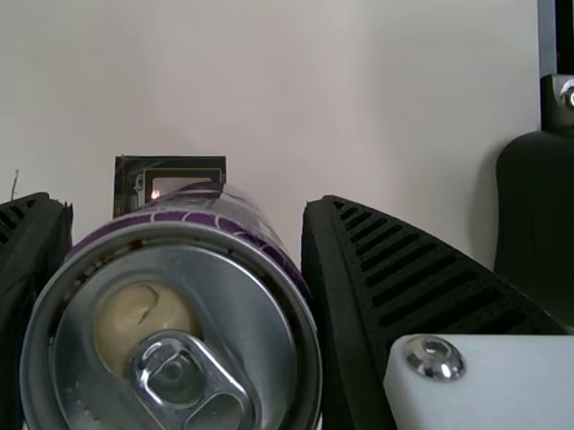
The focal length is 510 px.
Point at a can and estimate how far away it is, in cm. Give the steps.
Location: (172, 351)
Opposite edges: (27, 332), (316, 332)
Apparent size = 316 - 27 = 289 px
Physical size ≈ 5.5 cm
Distance from the camera = focal length · physical size / apparent size = 510 · 5.5 / 289 = 9.7 cm
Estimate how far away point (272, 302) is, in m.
0.094
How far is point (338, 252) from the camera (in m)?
0.102
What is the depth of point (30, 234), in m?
0.107
